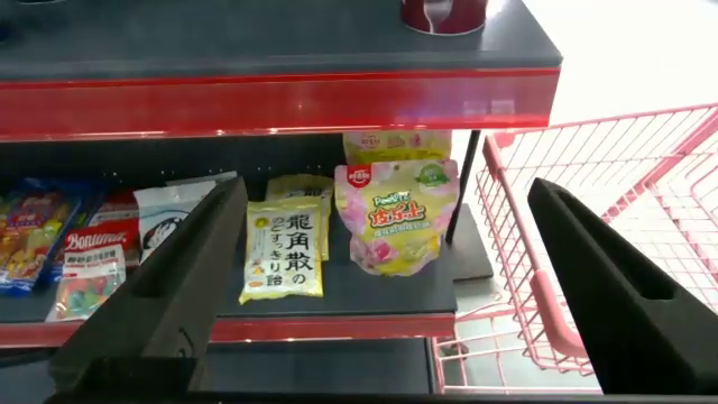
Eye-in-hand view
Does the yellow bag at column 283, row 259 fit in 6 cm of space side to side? No
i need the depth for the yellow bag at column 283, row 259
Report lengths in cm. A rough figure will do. 61 cm
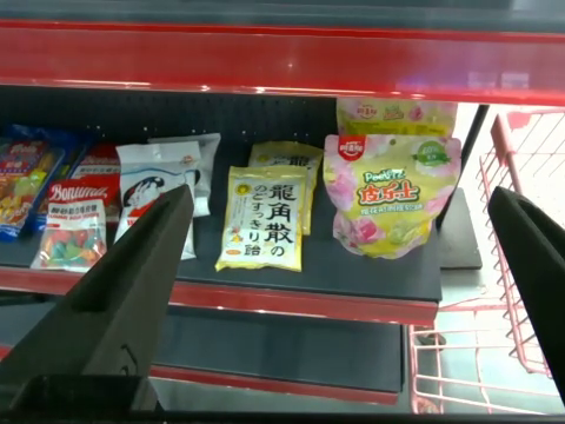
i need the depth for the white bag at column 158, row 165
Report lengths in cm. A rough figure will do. 65 cm
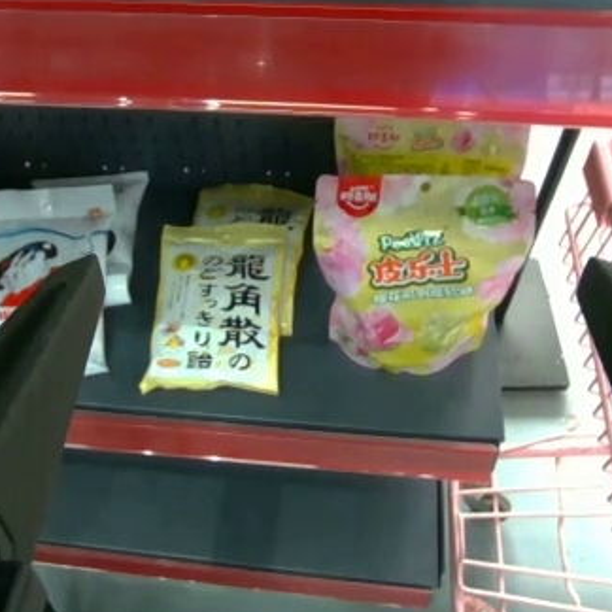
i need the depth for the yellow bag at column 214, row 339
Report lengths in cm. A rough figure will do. 61 cm
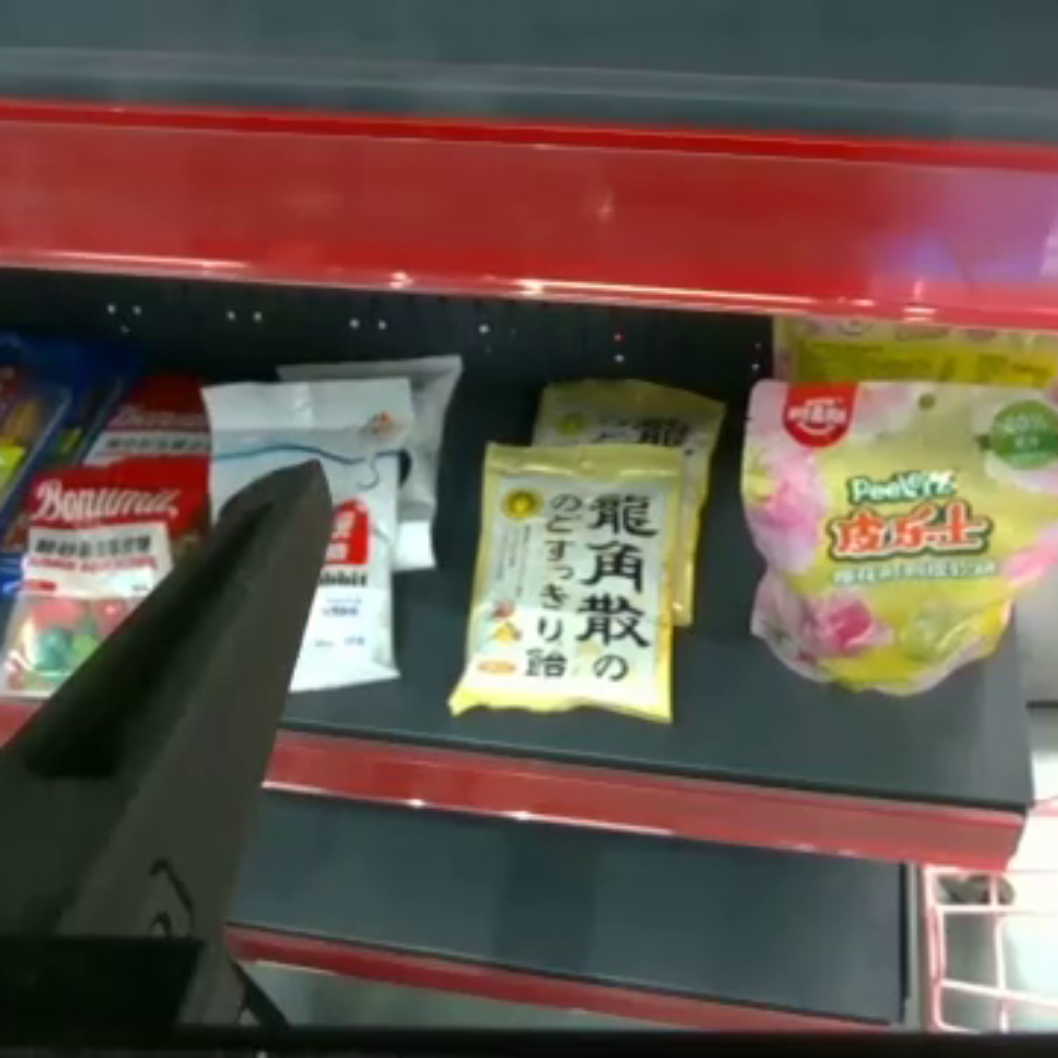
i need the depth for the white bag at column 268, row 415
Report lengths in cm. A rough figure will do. 64 cm
